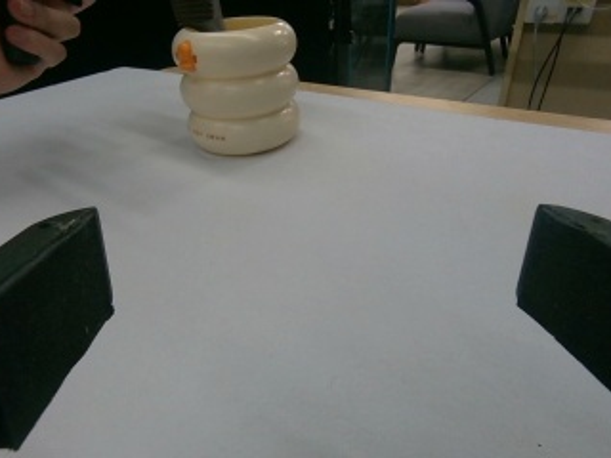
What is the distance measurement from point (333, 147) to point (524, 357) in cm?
23.9

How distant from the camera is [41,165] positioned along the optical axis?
0.36 m

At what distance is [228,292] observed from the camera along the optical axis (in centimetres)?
21.5

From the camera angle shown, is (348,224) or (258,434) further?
(348,224)

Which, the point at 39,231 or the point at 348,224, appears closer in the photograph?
the point at 39,231

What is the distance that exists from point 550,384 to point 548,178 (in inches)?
7.27

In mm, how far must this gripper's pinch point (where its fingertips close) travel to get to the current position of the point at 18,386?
72

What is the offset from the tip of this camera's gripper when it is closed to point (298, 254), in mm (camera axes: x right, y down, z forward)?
(-7, 8, 128)

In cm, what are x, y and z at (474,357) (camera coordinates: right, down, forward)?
(7.0, 5.4, 17.6)

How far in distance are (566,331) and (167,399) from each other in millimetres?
142

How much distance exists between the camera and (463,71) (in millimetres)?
3237

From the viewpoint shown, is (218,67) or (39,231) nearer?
(39,231)

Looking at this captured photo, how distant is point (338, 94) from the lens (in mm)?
553

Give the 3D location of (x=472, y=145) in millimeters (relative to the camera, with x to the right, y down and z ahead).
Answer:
(141, -70, 358)

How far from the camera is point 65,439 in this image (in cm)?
15.0

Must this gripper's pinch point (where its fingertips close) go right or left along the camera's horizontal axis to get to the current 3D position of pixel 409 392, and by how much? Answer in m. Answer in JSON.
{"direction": "right", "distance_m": 0.038}

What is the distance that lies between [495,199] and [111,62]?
95.2cm

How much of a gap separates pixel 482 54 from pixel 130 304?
414.0cm

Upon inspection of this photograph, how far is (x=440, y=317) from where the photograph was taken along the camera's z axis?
196 mm

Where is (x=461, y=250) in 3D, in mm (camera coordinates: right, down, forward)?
(87, 12, 237)

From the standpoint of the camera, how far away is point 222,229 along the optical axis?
0.27 metres

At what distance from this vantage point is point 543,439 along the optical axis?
0.15 meters

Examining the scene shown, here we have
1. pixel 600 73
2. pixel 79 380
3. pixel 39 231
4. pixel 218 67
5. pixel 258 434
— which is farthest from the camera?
pixel 600 73

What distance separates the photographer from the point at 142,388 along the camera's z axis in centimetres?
16.8

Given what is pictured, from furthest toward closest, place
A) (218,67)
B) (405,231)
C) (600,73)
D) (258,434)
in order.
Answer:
(600,73), (218,67), (405,231), (258,434)

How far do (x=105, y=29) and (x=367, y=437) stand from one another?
1.04m

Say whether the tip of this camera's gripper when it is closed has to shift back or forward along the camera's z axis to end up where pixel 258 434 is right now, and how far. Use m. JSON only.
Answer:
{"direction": "forward", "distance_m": 0.038}
